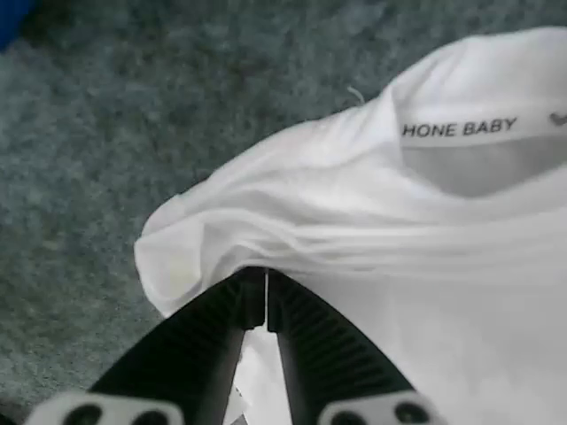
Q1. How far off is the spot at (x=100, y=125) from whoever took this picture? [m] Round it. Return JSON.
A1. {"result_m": 0.11}

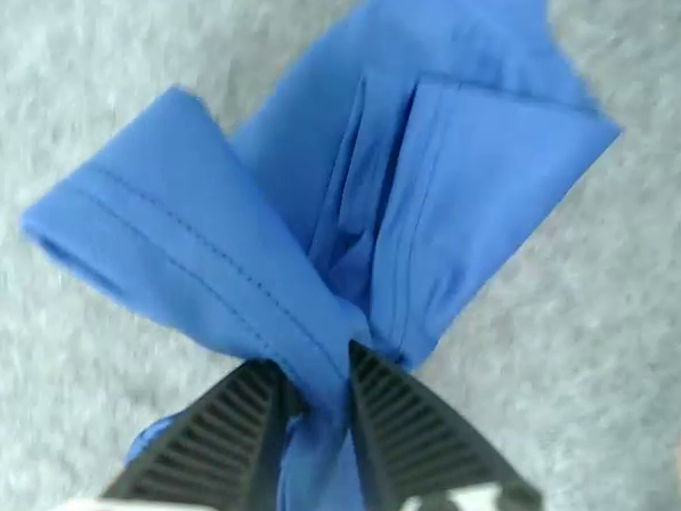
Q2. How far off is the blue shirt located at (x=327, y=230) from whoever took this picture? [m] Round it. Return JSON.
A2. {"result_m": 0.23}

